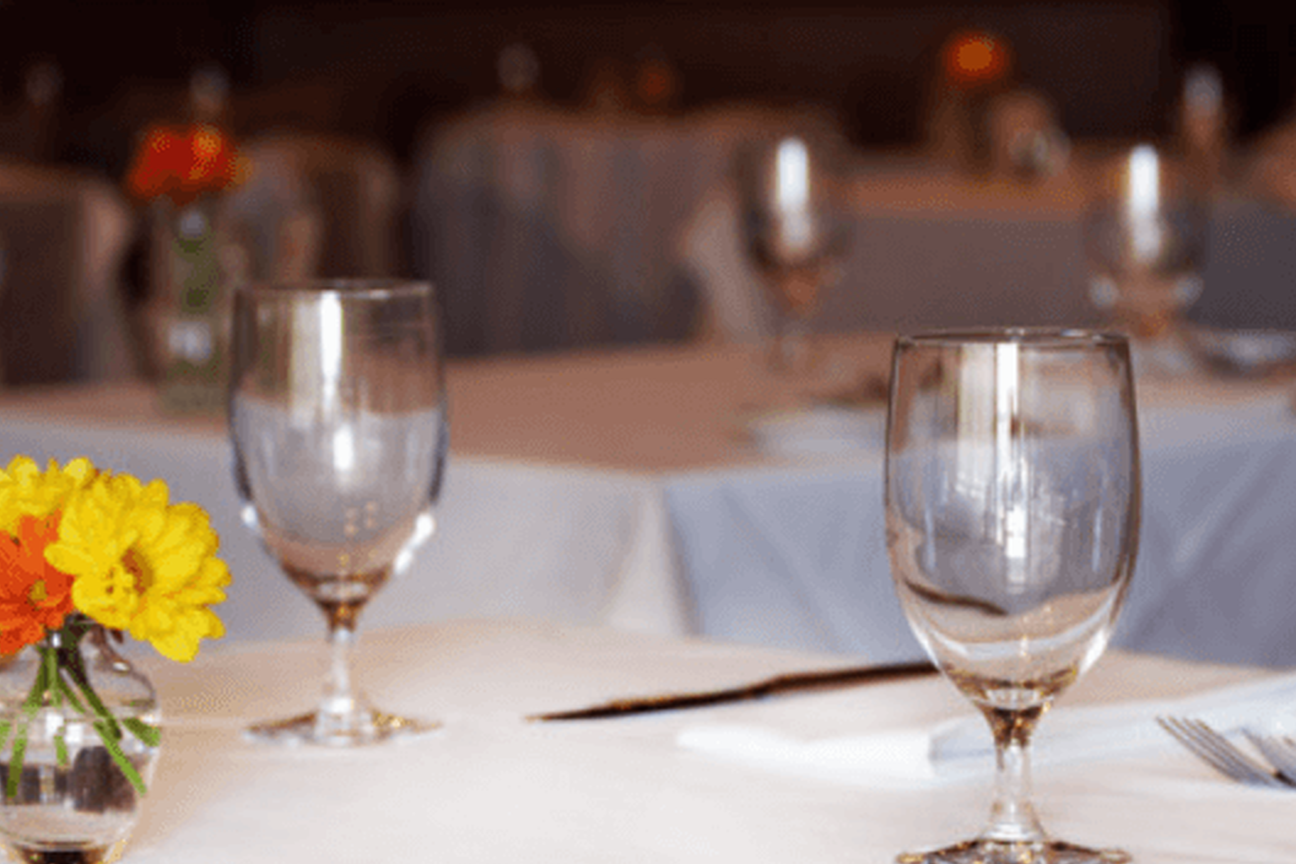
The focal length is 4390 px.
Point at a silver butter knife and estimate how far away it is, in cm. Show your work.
Pixel: (742, 690)
Edge pixels: (531, 720), (933, 666)
Size in the image = √((933 - 531)² + (720 - 666)²) = 406 px
Actual size ≈ 16.2 cm
Distance from the camera = focal length · actual size / size in the image = 4390 · 16.2 / 406 = 175.2 cm
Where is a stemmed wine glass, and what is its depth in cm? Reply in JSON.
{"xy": [1012, 546], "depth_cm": 136.9}
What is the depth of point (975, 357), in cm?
137.1
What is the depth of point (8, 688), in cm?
144.5
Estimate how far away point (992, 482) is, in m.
1.366
